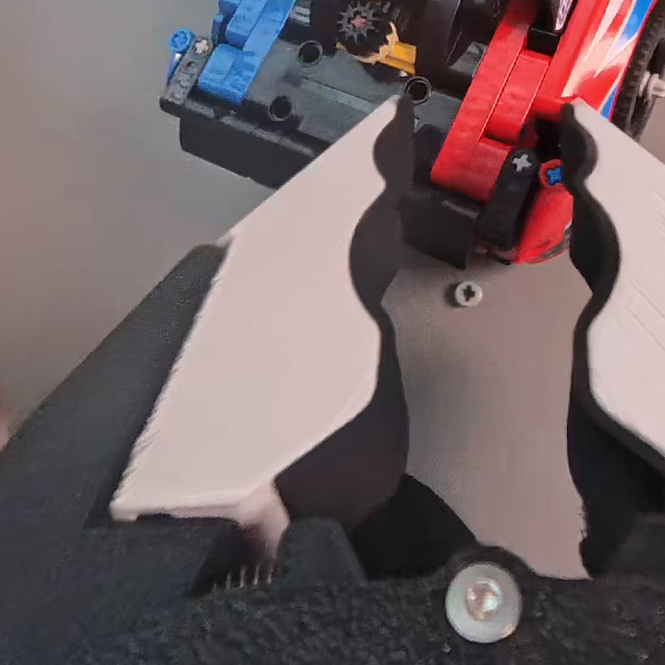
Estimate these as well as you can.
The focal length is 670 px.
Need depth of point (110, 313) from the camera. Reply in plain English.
Point (110, 313) sits 10.0 inches from the camera.
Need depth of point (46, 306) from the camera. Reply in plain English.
Point (46, 306) sits 10.4 inches from the camera.
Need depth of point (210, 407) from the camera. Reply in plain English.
Point (210, 407) sits 3.2 inches from the camera.
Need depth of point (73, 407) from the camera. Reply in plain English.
Point (73, 407) sits 3.3 inches from the camera.
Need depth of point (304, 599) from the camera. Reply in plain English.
Point (304, 599) sits 2.4 inches from the camera.
